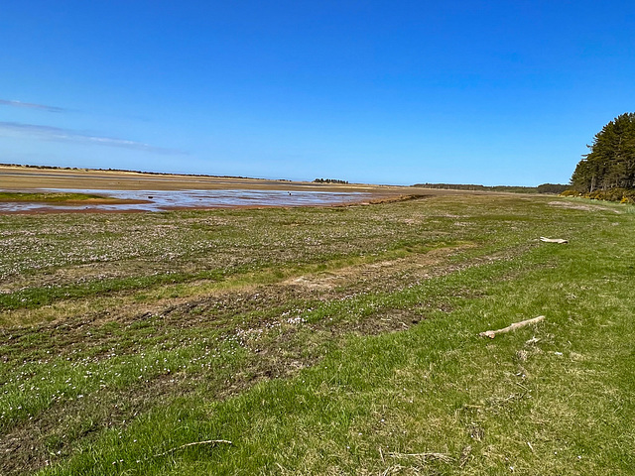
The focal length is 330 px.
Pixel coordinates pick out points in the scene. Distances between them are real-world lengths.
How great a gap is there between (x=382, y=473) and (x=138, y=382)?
21.7ft

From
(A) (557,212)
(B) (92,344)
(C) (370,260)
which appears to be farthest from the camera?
(A) (557,212)

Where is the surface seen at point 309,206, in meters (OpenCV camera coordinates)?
(-1.93, -7.15, 74.50)

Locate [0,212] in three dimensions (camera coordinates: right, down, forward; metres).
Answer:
(-42.71, -3.41, 43.91)

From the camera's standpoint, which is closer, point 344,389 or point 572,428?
point 572,428

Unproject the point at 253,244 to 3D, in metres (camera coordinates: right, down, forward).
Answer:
(-5.88, 0.59, 29.94)

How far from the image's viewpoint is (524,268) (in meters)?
21.3

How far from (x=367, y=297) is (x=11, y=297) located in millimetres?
16575

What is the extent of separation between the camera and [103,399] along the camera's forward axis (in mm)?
7867

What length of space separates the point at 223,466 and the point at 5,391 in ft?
22.0

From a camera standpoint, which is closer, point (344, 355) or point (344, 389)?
point (344, 389)

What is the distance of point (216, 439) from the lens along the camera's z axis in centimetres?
636

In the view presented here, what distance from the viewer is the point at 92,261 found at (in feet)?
72.0

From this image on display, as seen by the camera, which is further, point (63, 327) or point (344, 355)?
point (63, 327)

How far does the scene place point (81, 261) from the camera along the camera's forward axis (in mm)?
21781

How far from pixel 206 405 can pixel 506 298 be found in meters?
13.4

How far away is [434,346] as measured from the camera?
33.8ft

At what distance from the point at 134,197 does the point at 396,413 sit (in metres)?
84.8

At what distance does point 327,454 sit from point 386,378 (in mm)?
3064

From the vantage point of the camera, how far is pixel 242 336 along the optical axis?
38.3 ft

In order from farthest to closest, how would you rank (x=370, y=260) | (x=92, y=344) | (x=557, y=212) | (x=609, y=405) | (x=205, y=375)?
(x=557, y=212), (x=370, y=260), (x=92, y=344), (x=205, y=375), (x=609, y=405)

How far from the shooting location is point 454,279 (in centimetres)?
1902

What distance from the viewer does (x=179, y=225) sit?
4028 centimetres
